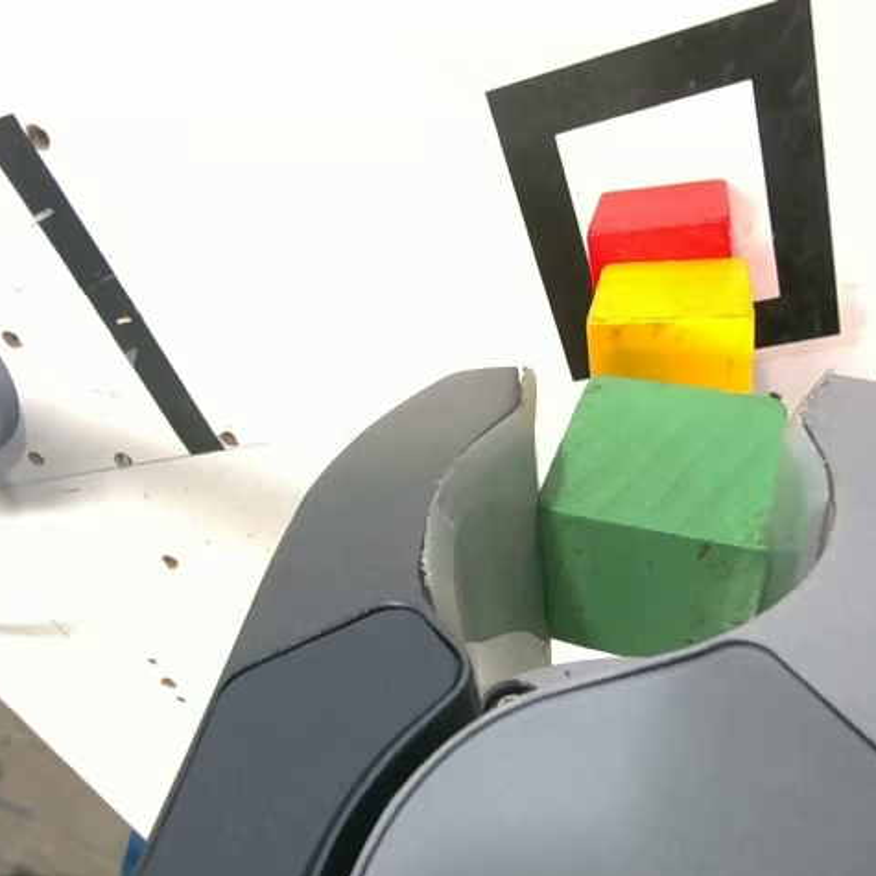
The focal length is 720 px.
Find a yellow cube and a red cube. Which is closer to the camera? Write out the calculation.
Yellow cube: at (666, 321), depth ≈ 17.2 cm
Red cube: at (675, 222), depth ≈ 20.0 cm
Compare the depths: 17.2 < 20.0
Closer to the camera: yellow cube
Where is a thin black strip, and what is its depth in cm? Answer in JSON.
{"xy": [2, 137], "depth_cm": 26.4}
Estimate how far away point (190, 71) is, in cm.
23.8
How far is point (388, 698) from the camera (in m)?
0.066
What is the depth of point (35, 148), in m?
0.264
